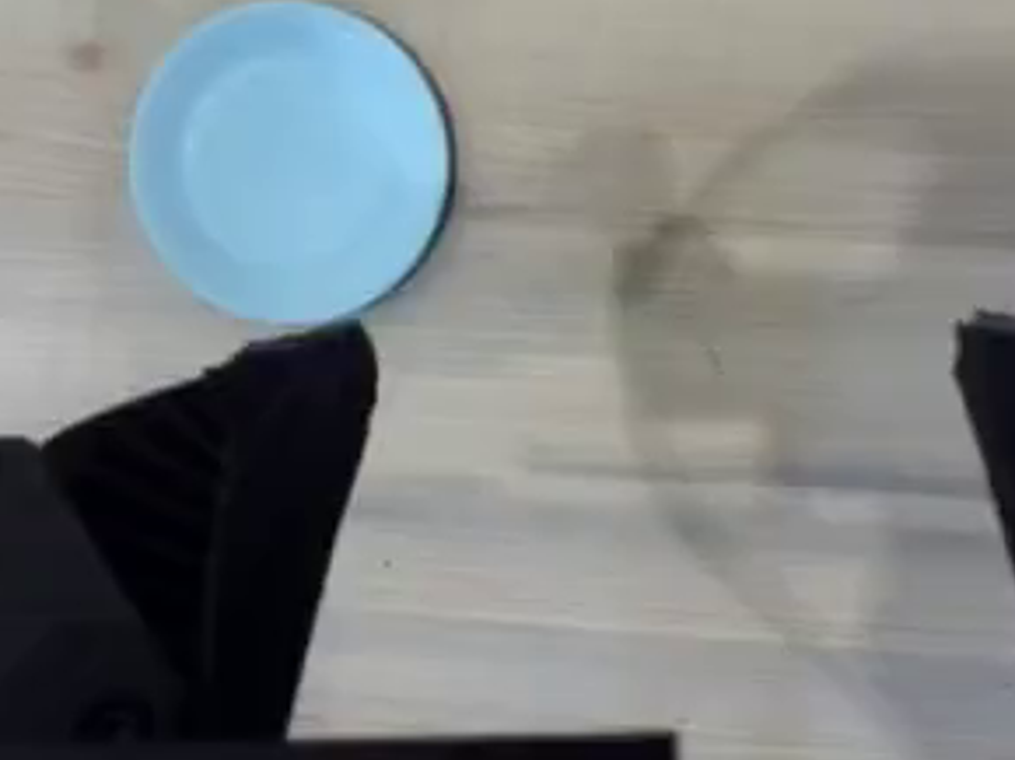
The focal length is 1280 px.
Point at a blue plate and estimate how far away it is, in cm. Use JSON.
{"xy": [285, 141], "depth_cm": 45.5}
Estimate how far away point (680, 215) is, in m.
0.451
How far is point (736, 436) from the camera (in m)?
0.455
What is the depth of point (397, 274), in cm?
45.1
